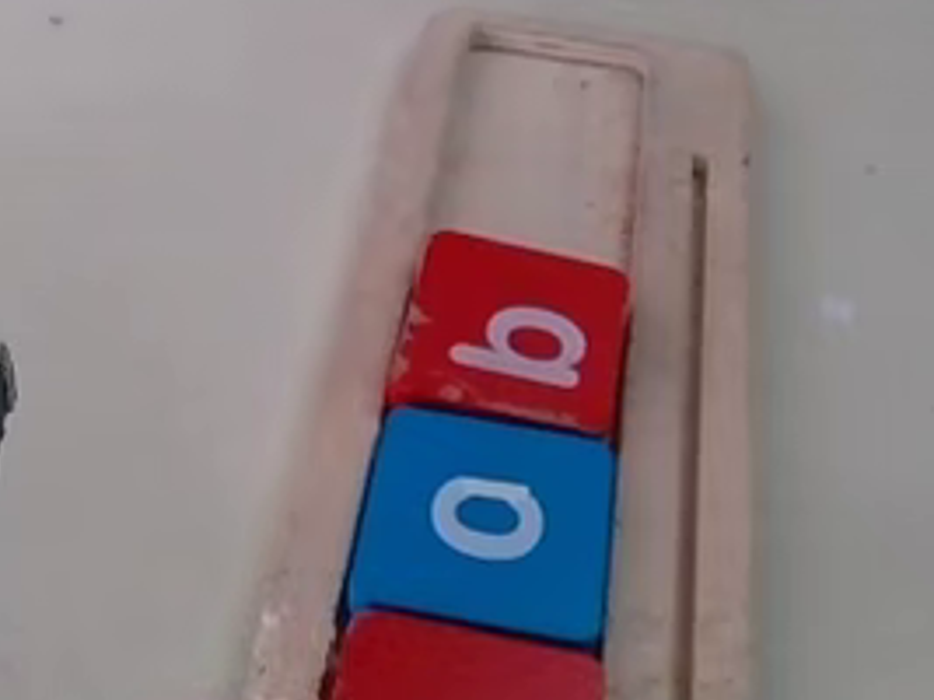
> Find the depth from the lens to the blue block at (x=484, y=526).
Close to 6.9 in.
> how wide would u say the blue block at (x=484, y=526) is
Looks like 1.2 in.
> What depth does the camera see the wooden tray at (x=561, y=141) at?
I'd estimate 9.3 in.
